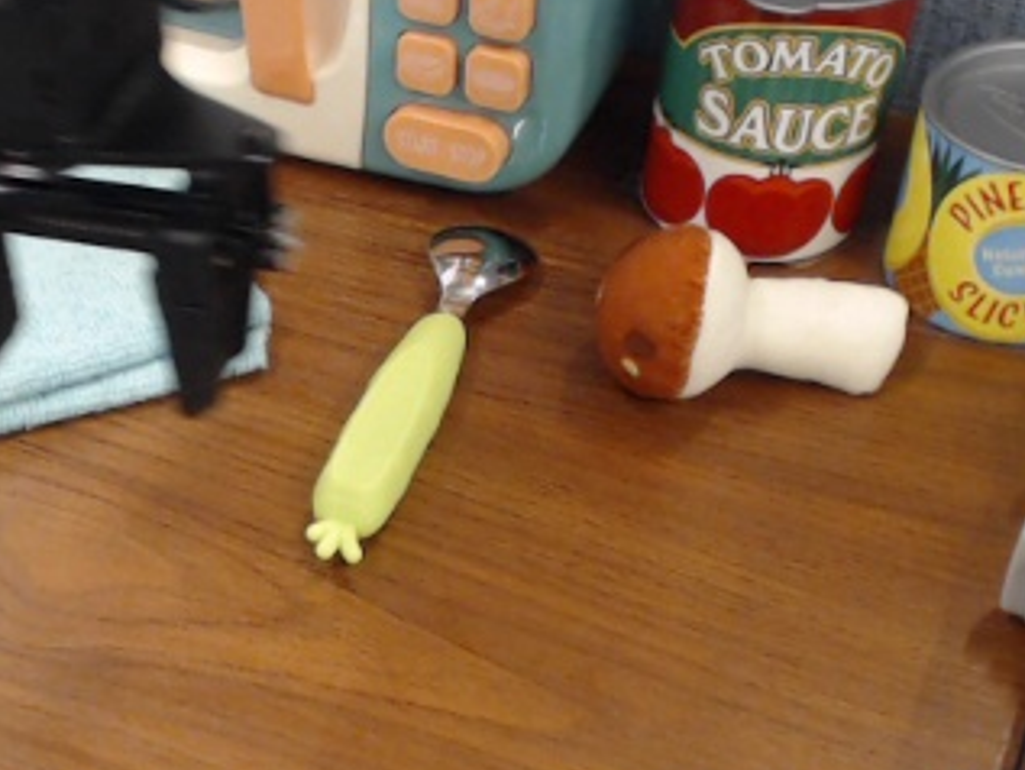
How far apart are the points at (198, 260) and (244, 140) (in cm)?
2.6
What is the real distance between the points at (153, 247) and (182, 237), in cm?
0.7
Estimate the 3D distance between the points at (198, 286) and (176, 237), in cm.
1.2
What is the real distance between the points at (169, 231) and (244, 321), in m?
0.042
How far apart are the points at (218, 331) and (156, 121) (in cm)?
4.5
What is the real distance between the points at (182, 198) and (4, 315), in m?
0.069
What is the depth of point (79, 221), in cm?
41.5
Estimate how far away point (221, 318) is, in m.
0.410
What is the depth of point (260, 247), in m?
0.403
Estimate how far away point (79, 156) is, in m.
0.394
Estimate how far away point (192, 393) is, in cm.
42.9
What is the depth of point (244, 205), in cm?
40.6
